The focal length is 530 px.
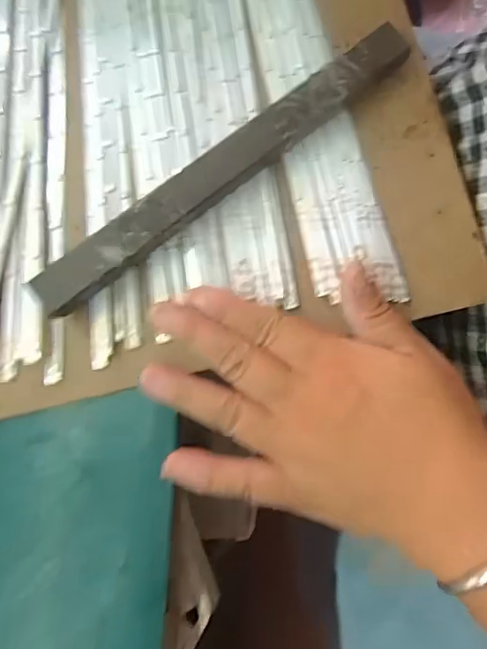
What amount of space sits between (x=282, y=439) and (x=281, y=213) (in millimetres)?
107

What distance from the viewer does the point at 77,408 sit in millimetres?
271

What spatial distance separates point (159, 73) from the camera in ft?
0.91

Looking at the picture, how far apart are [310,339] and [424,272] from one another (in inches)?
2.76

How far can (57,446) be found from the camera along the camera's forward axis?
0.27m

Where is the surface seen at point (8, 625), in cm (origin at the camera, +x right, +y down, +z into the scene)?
(-9.8, 12.5, 27.0)

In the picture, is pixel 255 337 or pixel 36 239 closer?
pixel 255 337

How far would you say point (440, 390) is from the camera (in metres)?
0.22

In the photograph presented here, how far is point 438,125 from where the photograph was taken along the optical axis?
0.26 meters

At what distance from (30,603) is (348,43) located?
31.3 cm

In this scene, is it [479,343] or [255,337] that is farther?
[479,343]

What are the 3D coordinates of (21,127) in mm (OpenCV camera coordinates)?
(-114, -107, 282)

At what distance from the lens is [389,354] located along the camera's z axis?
227 mm

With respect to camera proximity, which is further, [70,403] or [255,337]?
[70,403]

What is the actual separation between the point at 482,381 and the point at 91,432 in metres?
0.20

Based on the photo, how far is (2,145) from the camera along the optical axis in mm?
284

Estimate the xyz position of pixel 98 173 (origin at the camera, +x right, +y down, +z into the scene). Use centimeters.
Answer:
(-7.3, -8.1, 27.6)

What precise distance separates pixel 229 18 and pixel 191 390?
0.659 feet

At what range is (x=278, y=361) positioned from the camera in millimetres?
239

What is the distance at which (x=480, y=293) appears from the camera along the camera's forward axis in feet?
0.82

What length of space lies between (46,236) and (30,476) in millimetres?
112
